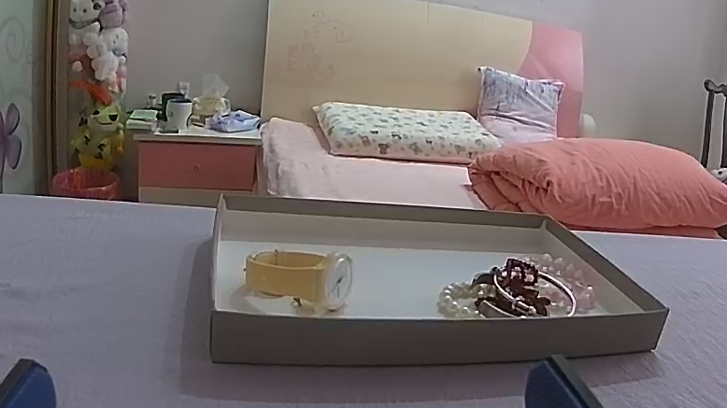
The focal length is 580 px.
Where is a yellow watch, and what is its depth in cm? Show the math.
Position in the image: (318, 282)
Endpoints: (245, 277), (351, 283)
Size in the image = √((351 - 245)² + (283 - 277)²) = 106 px
Real size ≈ 7.3 cm
Distance = focal length × real size / size in the image = 580 × 7.3 / 106 = 39.9 cm
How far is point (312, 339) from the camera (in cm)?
32.2
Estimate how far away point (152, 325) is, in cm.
35.5
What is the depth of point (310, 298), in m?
0.373
